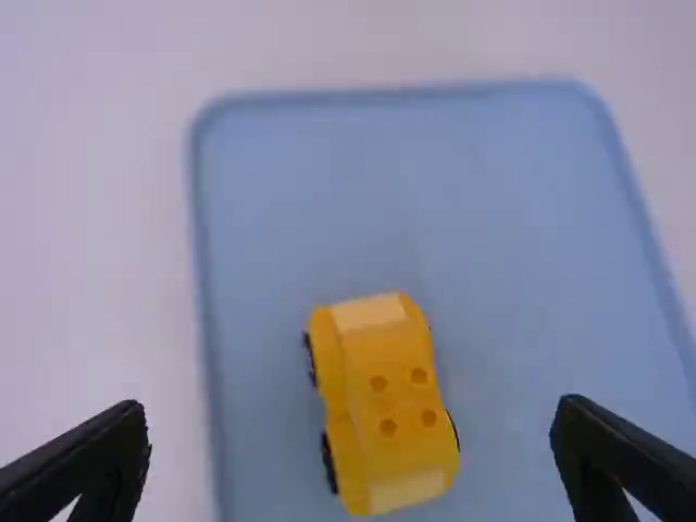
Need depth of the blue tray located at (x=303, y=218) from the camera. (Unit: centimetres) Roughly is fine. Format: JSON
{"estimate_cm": 24}
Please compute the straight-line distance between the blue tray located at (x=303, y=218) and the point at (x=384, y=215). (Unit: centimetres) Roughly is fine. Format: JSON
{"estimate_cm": 5}
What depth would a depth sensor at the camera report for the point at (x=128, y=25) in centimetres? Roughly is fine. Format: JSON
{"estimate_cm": 26}
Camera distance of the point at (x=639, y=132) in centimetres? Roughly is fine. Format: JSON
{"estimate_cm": 29}
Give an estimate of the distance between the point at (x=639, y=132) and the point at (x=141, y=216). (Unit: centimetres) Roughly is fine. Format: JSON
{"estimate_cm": 32}
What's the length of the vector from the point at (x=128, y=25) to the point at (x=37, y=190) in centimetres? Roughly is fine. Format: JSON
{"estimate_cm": 12}
